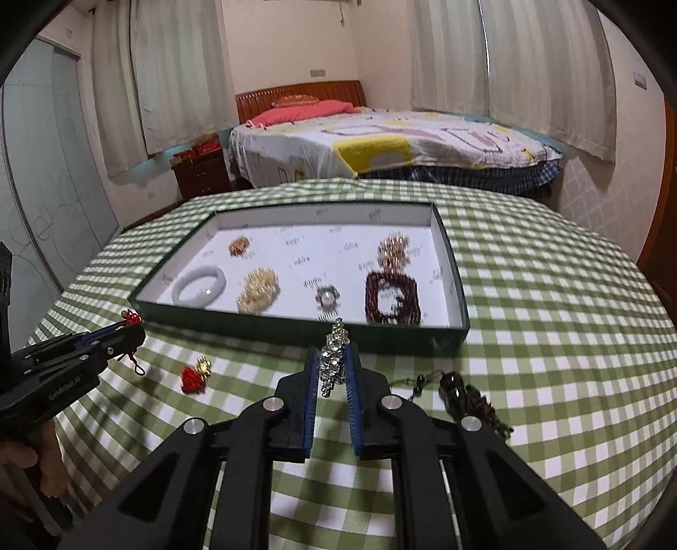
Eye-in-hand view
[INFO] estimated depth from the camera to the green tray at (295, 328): 18.3cm
